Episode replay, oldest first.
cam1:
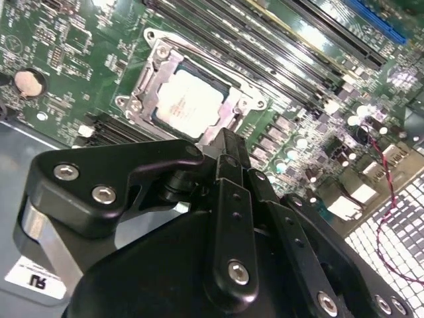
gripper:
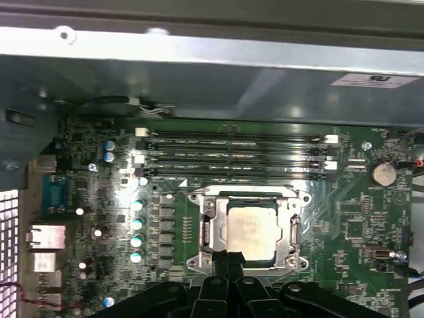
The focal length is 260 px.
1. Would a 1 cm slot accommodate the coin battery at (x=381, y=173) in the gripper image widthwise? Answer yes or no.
No.
